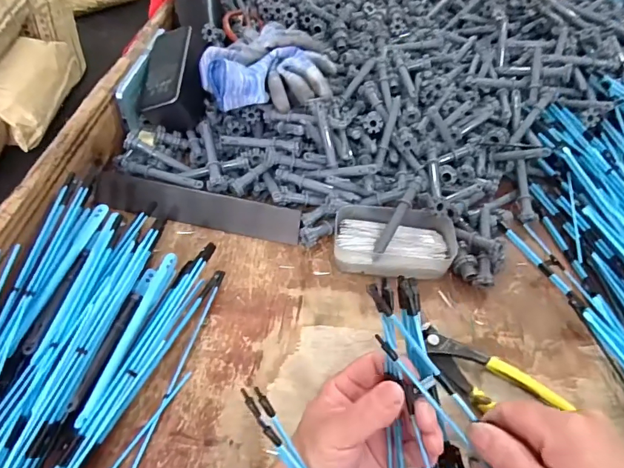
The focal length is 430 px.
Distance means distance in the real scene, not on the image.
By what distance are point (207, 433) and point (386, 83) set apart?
17.77 inches

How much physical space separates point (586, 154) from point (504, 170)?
86 mm

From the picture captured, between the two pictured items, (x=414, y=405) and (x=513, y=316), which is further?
(x=513, y=316)

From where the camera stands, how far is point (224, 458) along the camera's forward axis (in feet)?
1.043

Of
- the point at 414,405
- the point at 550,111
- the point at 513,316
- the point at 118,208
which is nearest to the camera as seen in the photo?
the point at 414,405

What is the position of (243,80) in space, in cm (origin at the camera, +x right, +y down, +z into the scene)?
(-7.5, -16.7, 46.8)

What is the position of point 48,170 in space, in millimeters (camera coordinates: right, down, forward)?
(-238, -58, 389)

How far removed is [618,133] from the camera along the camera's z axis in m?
0.507

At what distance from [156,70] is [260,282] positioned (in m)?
0.301

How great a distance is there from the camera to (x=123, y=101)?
0.498 meters

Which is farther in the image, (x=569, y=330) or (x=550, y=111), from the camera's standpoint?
(x=550, y=111)

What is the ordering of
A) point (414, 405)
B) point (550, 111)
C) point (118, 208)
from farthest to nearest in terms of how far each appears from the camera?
point (550, 111)
point (118, 208)
point (414, 405)

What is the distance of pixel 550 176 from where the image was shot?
52.1 cm

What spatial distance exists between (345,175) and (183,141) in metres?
0.202

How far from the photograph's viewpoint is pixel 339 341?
38.8cm

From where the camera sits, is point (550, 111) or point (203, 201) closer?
point (203, 201)

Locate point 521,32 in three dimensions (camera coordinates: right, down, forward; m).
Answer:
(0.339, -0.326, 0.698)

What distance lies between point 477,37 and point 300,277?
52.3 centimetres

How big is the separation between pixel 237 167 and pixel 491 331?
31.3cm

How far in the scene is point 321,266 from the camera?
0.439 m

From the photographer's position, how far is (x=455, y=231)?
43.5cm

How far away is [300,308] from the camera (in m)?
0.405

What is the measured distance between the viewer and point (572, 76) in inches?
22.74
